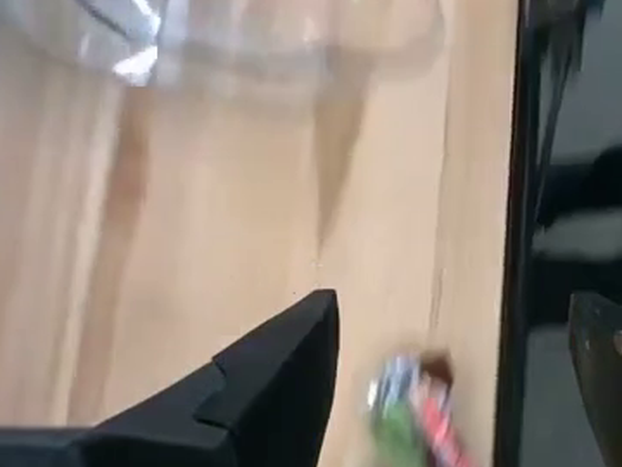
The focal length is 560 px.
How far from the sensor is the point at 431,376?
318 mm

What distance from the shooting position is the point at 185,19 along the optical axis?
0.947ft

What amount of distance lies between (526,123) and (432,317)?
0.476 ft

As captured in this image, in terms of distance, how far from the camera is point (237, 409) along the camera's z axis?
65 millimetres

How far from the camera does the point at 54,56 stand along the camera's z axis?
270mm

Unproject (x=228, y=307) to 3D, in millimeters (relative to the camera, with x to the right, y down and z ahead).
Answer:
(-38, 36, 285)

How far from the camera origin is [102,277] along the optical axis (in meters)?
0.27

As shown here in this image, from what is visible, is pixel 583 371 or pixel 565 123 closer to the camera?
pixel 583 371

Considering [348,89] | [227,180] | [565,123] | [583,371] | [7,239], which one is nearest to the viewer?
[583,371]

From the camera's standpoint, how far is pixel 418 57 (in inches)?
13.05

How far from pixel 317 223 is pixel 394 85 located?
0.314 feet

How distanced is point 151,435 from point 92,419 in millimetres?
225

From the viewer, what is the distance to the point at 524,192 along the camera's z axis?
1.147 ft

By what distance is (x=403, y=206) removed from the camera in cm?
32.0

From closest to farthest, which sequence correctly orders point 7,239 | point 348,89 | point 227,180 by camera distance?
point 7,239, point 227,180, point 348,89

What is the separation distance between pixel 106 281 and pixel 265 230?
0.07 metres

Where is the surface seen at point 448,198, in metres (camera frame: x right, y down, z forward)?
(0.084, -0.022, 0.331)

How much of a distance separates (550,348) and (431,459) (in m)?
0.12

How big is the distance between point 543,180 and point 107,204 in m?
0.26

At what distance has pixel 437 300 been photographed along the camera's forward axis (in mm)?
324

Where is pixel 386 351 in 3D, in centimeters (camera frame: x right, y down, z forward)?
(4.3, 6.6, 31.1)

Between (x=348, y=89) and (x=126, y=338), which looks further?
(x=348, y=89)

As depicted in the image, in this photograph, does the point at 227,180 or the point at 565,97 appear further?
the point at 565,97
